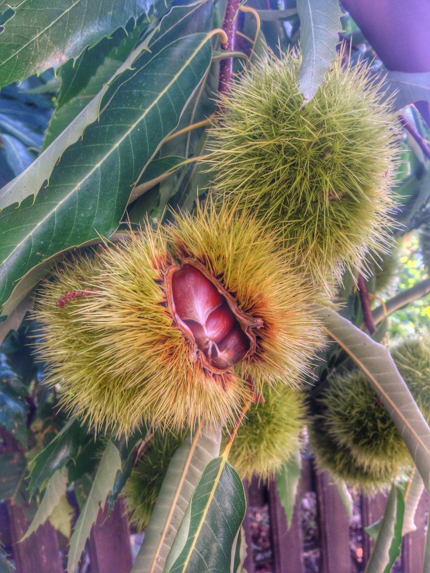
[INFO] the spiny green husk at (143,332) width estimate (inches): 3.5
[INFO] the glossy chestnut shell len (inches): 1.6
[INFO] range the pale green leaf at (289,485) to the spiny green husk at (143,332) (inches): 6.5
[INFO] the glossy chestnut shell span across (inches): 0.8
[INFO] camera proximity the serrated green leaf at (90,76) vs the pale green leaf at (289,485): serrated green leaf
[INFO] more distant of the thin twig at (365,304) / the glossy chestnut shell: thin twig
